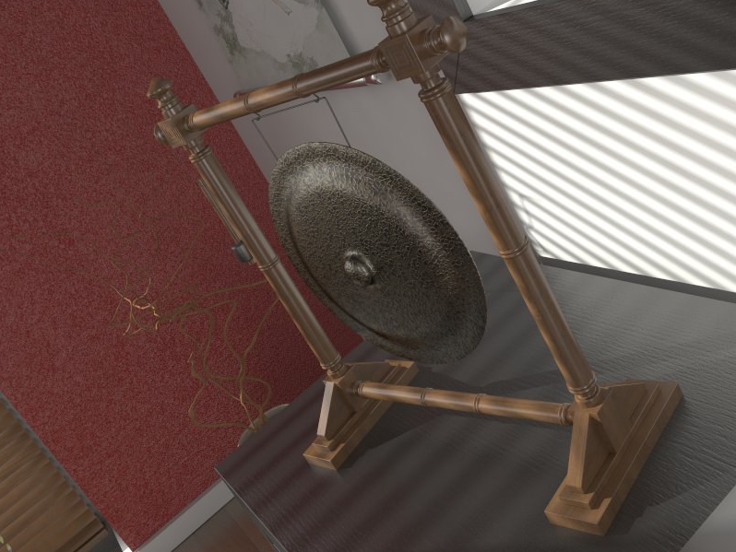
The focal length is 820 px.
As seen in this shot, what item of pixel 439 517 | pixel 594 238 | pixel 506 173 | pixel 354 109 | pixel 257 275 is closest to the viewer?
pixel 439 517

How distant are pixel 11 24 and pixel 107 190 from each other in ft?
1.41

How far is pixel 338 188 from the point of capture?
787mm

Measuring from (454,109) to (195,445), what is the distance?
5.81 feet

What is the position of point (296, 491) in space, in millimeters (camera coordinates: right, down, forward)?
(-88, 268, 1026)

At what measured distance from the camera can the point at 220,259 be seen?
219cm

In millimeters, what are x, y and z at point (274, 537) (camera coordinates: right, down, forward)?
(-110, 308, 974)

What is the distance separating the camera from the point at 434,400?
36.7 inches

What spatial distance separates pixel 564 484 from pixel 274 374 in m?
1.59

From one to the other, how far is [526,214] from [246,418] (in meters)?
1.28

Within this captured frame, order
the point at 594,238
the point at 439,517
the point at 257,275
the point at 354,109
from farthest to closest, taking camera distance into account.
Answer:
1. the point at 257,275
2. the point at 354,109
3. the point at 594,238
4. the point at 439,517

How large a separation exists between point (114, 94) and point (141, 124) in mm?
94

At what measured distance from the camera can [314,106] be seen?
5.38ft

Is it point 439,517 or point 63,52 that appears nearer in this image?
point 439,517

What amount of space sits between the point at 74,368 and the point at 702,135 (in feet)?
5.43

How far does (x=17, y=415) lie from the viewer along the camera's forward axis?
2203 mm

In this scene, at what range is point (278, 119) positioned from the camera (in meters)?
1.85

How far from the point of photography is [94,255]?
2036 millimetres

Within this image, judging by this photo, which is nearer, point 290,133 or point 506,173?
point 506,173

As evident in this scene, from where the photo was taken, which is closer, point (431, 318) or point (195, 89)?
point (431, 318)

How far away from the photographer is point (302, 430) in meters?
1.14

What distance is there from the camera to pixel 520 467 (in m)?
0.85

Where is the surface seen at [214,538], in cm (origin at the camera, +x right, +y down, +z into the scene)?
(-40, 68, 216)
